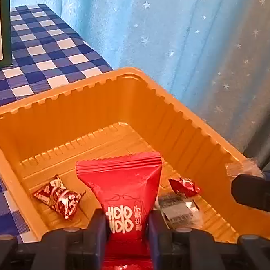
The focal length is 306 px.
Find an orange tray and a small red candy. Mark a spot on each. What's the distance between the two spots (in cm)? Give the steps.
Orange tray: at (39, 112), depth ~ 31.2 cm
Small red candy: at (184, 187), depth ~ 28.5 cm
Offset in the image plane ~ 16.5 cm
Depth offset = 31.2 - 28.5 = 2.7 cm
Total distance = sqrt(offset in the image plane**2 + depth offset**2) = sqrt(16.5**2 + 2.7**2) = 16.7 cm
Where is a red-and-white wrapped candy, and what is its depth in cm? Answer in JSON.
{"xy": [58, 197], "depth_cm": 28.3}
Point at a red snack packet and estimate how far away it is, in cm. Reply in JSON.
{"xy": [123, 194], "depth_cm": 15.0}
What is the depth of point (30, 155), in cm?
32.6
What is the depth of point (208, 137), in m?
0.314
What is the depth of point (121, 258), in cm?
13.9
